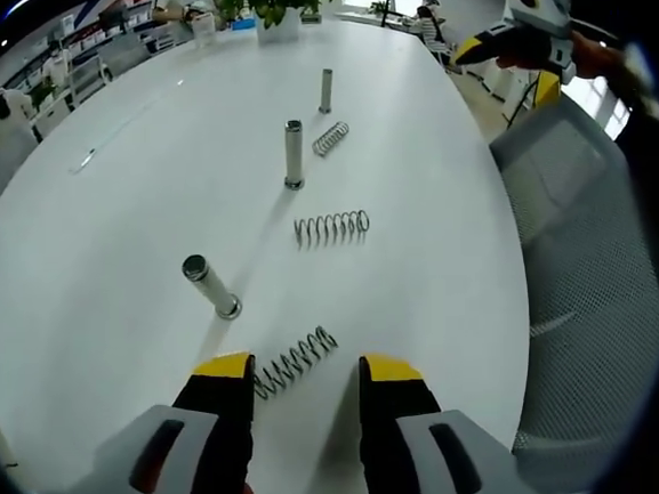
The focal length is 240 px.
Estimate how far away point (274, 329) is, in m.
0.14
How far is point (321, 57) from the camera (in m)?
0.43
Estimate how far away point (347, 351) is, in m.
0.13
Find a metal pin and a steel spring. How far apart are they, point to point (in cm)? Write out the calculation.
Metal pin: pixel (292, 128), depth: about 14.6 cm
Steel spring: pixel (344, 224), depth: about 17.3 cm
Gap across the image: about 7.2 cm
Depth gap = 17.3 - 14.6 = 2.7 cm
Straight-line distance = sqrt(gap across the image^2 + depth gap^2) = sqrt(7.2^2 + 2.7^2) = 7.7 cm
